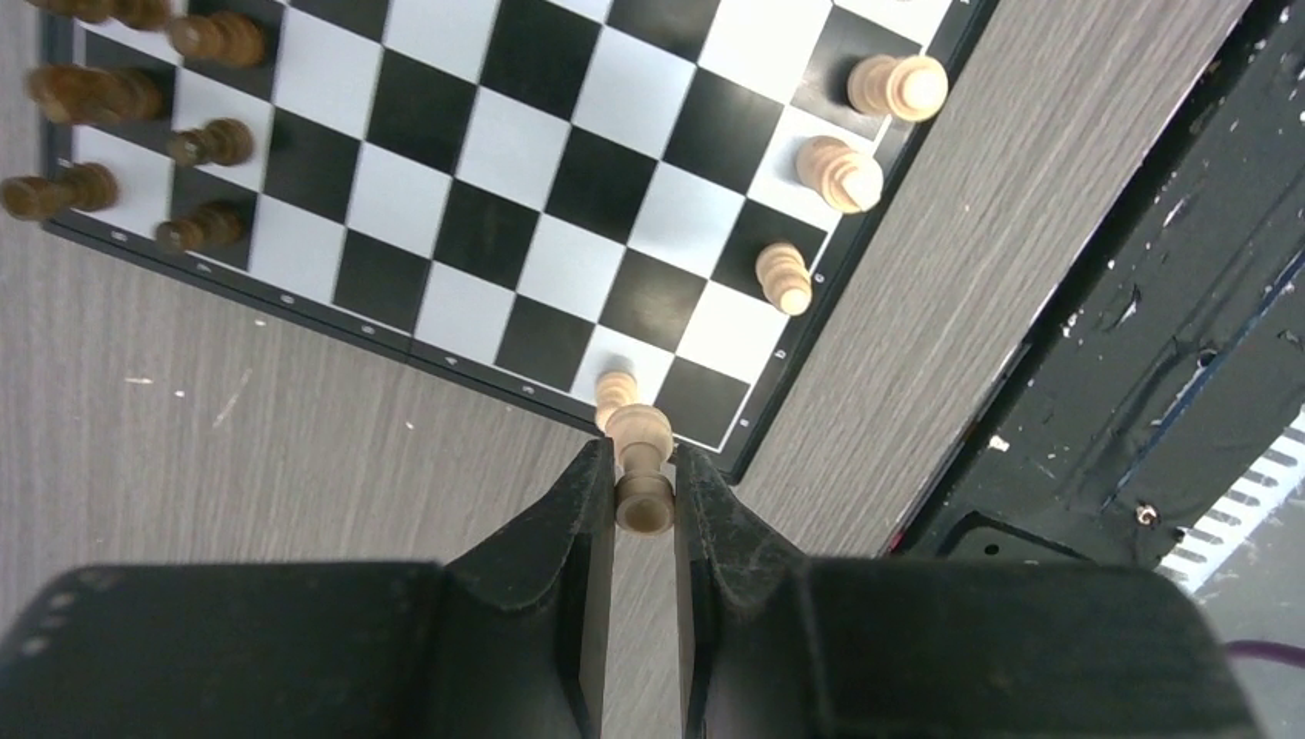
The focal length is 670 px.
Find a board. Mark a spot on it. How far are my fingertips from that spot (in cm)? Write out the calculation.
Where the fingertips would meet: at (638, 453), depth ≈ 14.9 cm
Board: at (514, 193), depth ≈ 23.0 cm
Ahead = object depth - fingertip depth = 23.0 - 14.9 = 8.1 cm
Right of the fingertips ≈ -4.4 cm
Down from the fingertips ≈ -8.0 cm
Straight-line distance = √(ahead² + right² + down²) = √(8.1² + (-4.4)² + (-8.0)²) = 12.2 cm
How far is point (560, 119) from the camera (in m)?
0.219
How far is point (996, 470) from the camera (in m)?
0.282
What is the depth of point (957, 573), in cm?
3.4
